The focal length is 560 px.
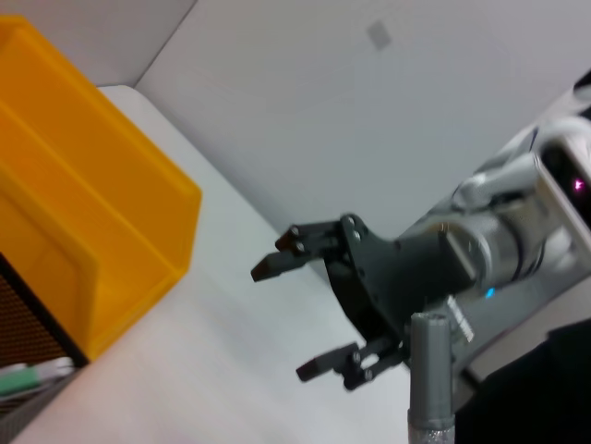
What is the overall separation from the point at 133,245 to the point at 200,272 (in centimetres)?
14.4

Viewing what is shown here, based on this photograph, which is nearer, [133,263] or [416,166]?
[133,263]

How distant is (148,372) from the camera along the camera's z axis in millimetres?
438

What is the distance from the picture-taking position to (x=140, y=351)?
447mm

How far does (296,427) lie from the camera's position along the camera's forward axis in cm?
51.8

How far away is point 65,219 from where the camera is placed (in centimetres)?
43.7

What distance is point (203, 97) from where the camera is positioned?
76.5cm

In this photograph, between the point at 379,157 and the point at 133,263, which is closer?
the point at 133,263

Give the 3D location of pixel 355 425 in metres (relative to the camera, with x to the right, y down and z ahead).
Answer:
(0.069, 0.208, 0.587)

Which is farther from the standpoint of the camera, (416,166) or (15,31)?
(416,166)

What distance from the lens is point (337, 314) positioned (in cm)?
72.0

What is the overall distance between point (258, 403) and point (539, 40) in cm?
50.3

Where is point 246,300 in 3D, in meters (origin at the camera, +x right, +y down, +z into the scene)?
(-0.046, 0.081, 0.597)

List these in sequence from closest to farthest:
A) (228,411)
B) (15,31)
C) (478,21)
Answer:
(15,31) → (228,411) → (478,21)

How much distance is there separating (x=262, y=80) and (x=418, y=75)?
0.651ft

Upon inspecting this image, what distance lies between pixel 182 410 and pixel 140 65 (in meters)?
0.484

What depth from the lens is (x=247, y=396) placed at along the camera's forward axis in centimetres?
49.9

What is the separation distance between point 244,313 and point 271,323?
0.037 meters

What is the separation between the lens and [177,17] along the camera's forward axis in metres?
0.717

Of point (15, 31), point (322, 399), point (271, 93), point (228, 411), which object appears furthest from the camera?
point (271, 93)

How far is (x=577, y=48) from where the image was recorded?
63.8 centimetres

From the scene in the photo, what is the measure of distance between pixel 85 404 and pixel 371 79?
502mm

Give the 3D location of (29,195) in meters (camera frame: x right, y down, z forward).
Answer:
(-0.135, -0.015, 0.295)
